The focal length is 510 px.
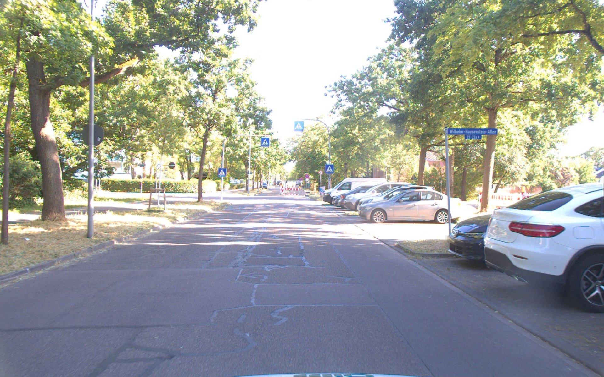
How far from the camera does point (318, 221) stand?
70.2ft

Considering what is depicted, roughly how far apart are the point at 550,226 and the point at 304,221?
48.6 feet

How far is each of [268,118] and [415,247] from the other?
1053 inches

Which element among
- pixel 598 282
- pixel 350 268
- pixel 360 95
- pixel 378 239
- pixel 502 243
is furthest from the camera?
pixel 360 95

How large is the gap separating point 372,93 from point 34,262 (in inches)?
1054

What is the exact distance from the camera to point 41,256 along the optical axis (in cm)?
1030

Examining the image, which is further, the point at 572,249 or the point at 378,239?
the point at 378,239

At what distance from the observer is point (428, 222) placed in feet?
71.3

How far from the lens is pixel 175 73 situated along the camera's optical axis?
38764 mm

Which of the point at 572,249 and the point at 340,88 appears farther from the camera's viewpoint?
the point at 340,88

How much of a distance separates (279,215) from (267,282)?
1767cm

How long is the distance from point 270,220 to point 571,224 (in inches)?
632

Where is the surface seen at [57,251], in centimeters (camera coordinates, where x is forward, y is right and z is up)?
(1078, -530, -134)

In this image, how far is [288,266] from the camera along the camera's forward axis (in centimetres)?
952

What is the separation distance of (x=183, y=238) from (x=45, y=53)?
581 centimetres

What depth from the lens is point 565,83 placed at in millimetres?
20720

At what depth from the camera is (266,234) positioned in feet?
52.3

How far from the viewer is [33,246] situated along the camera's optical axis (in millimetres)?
11507

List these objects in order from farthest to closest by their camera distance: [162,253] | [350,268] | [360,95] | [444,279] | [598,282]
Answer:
[360,95], [162,253], [350,268], [444,279], [598,282]

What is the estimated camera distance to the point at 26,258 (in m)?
9.82

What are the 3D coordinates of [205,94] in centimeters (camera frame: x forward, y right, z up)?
(3289, -658, 560)

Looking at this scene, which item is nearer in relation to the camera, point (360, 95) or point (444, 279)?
point (444, 279)

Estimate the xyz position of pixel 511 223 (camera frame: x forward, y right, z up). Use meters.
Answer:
(7.12, 2.87, -0.51)
